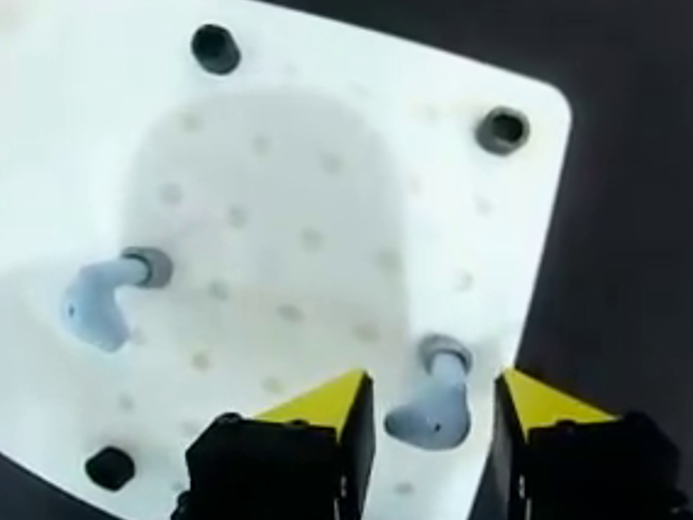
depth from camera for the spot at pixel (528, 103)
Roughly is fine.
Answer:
around 13 cm
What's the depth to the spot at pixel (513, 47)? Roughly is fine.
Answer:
around 14 cm
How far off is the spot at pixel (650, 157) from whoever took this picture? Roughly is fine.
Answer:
around 13 cm
